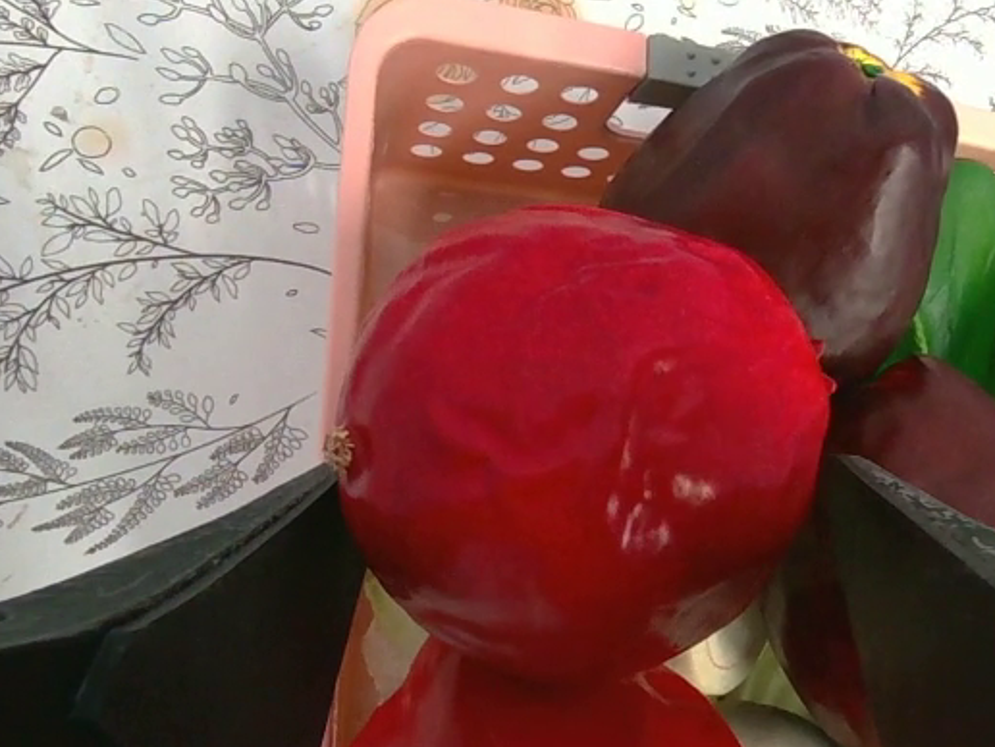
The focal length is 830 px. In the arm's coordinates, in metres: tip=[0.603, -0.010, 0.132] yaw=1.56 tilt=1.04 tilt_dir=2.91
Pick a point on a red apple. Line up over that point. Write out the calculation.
Red apple: at (581, 431)
Where the gripper would land: (599, 476)
Offset right in the picture ≈ -0.019 m
Offset up in the picture ≈ 0.005 m
Picture right, in the arm's axes = (cos(yaw), sin(yaw)) = (cos(1.56), sin(1.56)) = (0.011, 1.000)
Picture up, in the arm's axes = (-sin(yaw), cos(yaw)) = (-1.000, 0.011)
Move = offset right · picture right + offset up · picture up = -0.019 · (0.011, 1.000) + 0.005 · (-1.000, 0.011) = (-0.005, -0.019) m
Goal = tip + move = (0.603, -0.010) + (-0.005, -0.019) = (0.598, -0.029) m
Distance to move = √((-0.005)² + (-0.019)²) = 0.01965 m
Lined up before moving (within 0.02 m)? 0.01965 < 0.02, so yes
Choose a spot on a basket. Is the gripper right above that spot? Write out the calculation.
Basket: at (465, 74)
Where the gripper would land: (599, 476)
Offset right in the picture ≈ -0.020 m
Offset up in the picture ≈ 0.091 m
Picture right, in the arm's axes = (cos(yaw), sin(yaw)) = (cos(1.56), sin(1.56)) = (0.011, 1.000)
Picture up, in the arm's axes = (-sin(yaw), cos(yaw)) = (-1.000, 0.011)
Move = offset right · picture right + offset up · picture up = -0.020 · (0.011, 1.000) + 0.091 · (-1.000, 0.011) = (-0.091, -0.019) m
Goal = tip + move = (0.603, -0.010) + (-0.091, -0.019) = (0.512, -0.029) m
Distance to move = √((-0.091)² + (-0.019)²) = 0.093 m
Lined up (within 0.02 m)? 0.093 ≥ 0.02, so no
